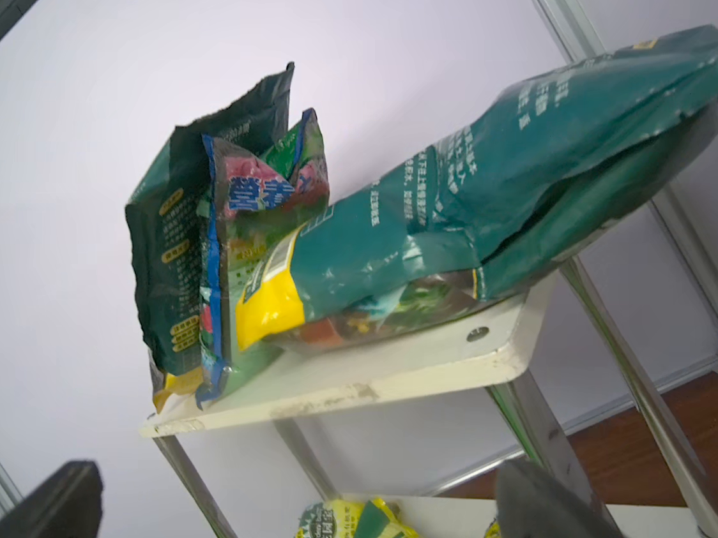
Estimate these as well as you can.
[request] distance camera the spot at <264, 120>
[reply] 35.7 centimeters
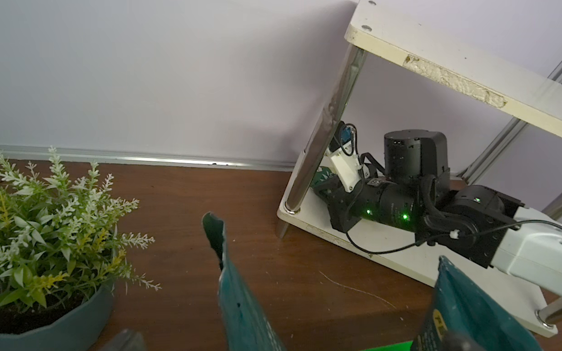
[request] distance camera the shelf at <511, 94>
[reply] 33.8 centimeters
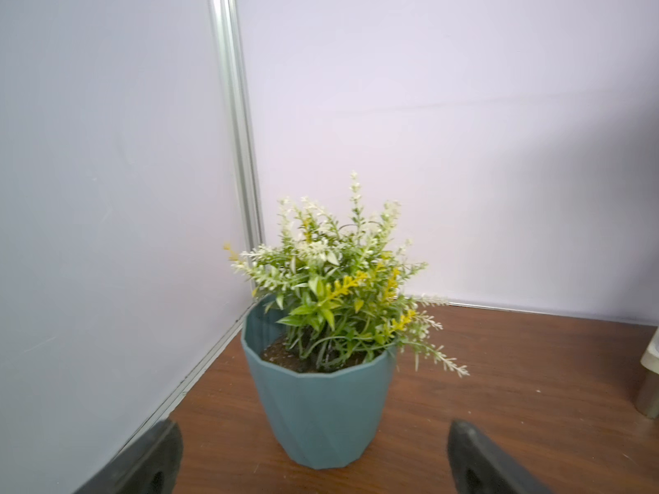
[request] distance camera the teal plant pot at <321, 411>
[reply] 19.5 centimeters
